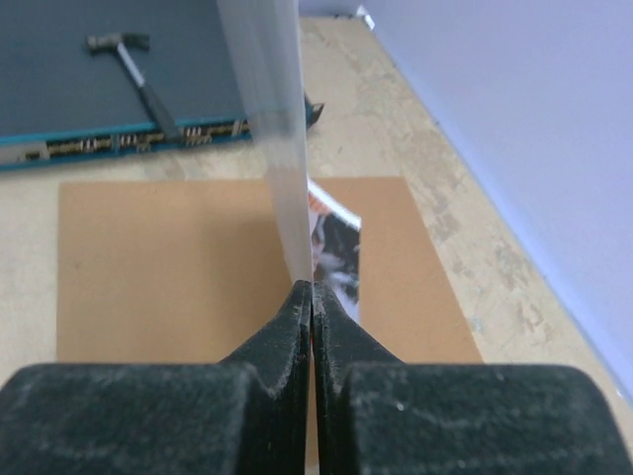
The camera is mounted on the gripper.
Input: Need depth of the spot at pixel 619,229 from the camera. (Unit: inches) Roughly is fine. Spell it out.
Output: Nineteen inches.
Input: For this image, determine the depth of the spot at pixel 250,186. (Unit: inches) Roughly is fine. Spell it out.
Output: Nineteen inches.
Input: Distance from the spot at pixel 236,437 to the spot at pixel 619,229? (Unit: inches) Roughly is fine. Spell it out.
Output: Twenty-three inches.
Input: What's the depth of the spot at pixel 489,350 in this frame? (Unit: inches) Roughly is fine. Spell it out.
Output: Nineteen inches.
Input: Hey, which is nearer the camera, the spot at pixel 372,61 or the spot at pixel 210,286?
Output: The spot at pixel 210,286.
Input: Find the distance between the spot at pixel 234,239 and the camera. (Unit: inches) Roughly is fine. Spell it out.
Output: Eighteen inches.
